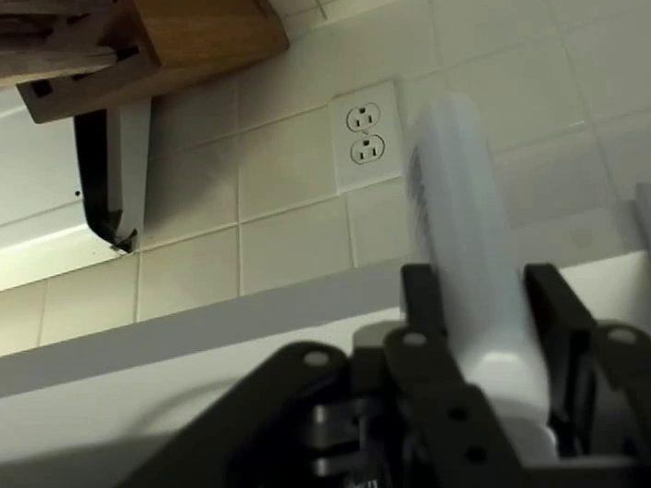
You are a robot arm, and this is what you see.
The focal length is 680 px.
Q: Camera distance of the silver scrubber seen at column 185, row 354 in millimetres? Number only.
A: not in view
Q: Point to any wall tiles, then give the depth in millimetres.
A: column 286, row 167, 672 millimeters
